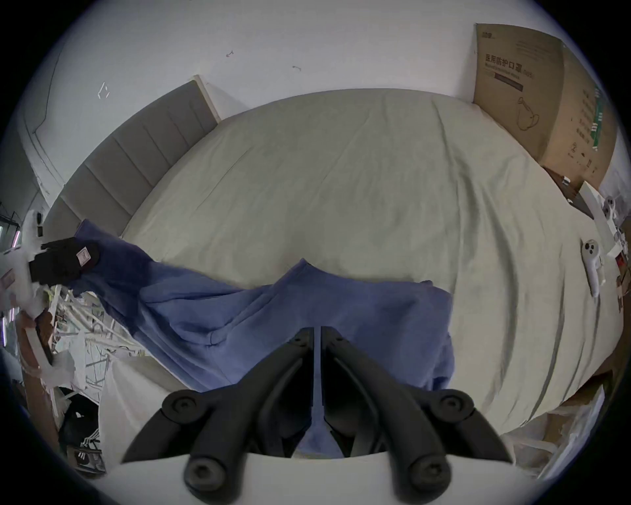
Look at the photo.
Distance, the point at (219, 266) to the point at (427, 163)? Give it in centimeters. Roughly 40.0cm
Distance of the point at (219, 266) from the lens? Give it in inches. Roughly 10.1in
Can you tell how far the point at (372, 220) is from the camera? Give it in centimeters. Roughly 24.0cm
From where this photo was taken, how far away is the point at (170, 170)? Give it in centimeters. Roughly 62.5cm
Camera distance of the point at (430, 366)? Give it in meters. Roughly 0.127m
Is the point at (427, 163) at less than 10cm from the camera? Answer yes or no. No
